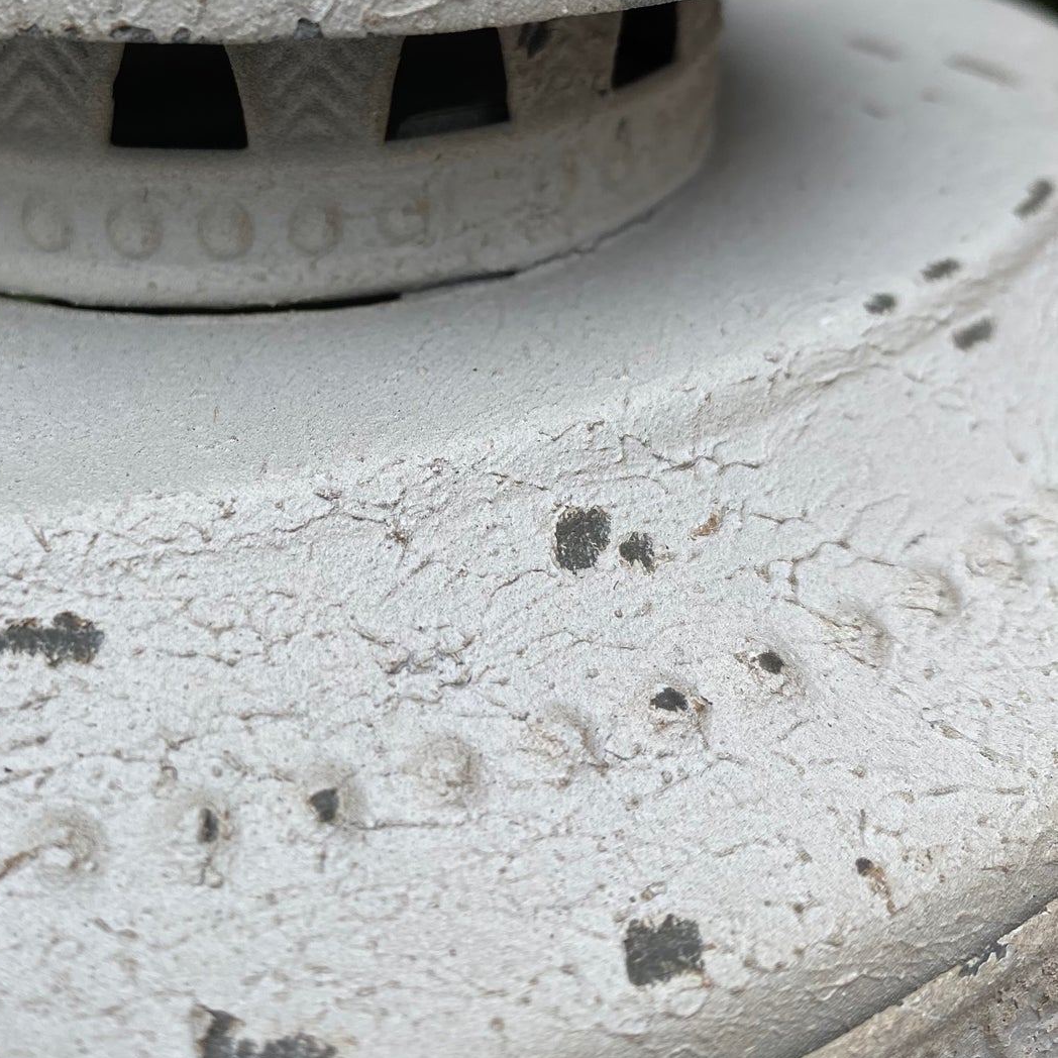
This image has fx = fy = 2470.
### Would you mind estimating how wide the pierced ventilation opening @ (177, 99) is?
13 mm

